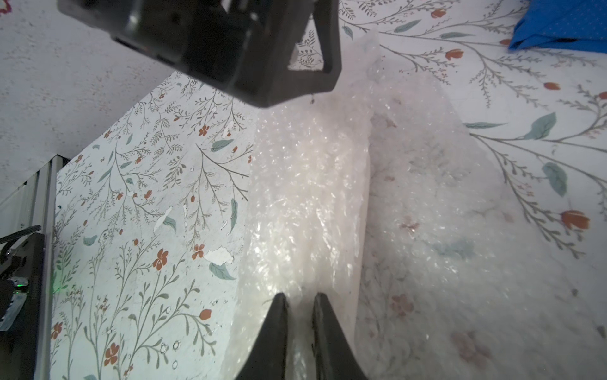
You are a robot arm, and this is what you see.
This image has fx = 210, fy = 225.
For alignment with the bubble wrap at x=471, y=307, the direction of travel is right.
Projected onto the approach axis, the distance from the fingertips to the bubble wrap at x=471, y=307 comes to 2 cm.
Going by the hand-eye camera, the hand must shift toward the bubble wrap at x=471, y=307 down.
